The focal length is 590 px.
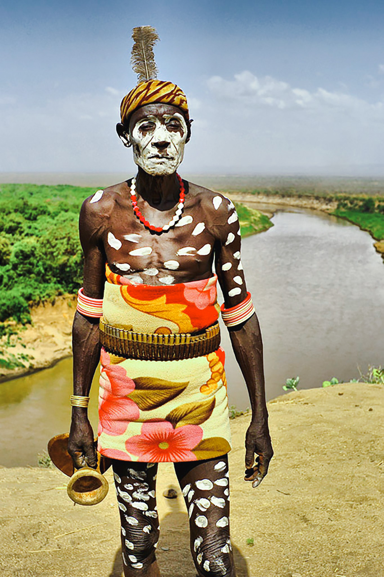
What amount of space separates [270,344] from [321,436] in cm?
722

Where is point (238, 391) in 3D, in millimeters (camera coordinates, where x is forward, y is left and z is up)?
(9531, -758, -1668)

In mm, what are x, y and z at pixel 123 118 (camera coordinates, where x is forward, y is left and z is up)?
(2217, 259, 642)

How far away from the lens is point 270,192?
78.3 m

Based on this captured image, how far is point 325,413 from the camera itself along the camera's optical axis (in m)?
5.72

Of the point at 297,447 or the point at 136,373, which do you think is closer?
the point at 136,373

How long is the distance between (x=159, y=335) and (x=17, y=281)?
1157 centimetres

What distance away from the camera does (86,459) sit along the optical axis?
2326mm

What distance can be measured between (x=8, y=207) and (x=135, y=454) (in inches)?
595

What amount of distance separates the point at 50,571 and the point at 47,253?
1091 centimetres

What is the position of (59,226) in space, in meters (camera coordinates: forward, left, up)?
(14.55, 3.28, 1.53)

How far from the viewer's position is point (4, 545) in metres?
3.56

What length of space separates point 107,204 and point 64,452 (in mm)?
1022

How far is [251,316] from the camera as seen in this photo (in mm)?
2287

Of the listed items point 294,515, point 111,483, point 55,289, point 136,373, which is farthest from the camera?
point 55,289

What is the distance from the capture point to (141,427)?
84.7 inches

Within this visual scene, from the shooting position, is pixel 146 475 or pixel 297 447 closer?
pixel 146 475

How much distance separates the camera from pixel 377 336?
13.4 m

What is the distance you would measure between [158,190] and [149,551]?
1415 mm

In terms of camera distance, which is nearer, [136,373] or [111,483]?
[136,373]

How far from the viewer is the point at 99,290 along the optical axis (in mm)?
2268

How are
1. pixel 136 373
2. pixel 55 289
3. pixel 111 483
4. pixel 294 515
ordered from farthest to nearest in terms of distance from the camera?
pixel 55 289, pixel 111 483, pixel 294 515, pixel 136 373

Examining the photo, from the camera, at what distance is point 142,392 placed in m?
2.12
